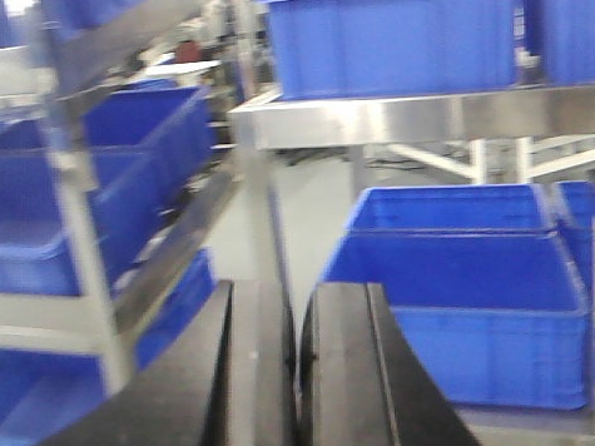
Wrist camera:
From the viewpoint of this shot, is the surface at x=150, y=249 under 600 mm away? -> no
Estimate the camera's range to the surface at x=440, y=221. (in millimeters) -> It's 1615 mm away.
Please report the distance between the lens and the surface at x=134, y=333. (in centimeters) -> 108.7 cm or so.
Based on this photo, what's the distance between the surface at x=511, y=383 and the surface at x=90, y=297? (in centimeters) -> approx 67.7 cm
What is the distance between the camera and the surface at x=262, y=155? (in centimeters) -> I'd say 87.9 cm.
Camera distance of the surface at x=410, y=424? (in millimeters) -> Close to 76 mm.
